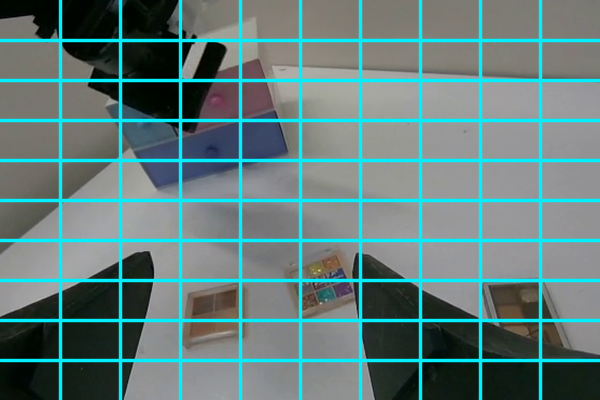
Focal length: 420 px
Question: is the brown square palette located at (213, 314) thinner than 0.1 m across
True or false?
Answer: true

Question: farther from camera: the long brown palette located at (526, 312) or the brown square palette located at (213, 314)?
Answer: the brown square palette

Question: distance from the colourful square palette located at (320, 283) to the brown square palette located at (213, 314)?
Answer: approximately 0.123 m

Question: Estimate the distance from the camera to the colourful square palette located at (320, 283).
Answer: approximately 0.461 m

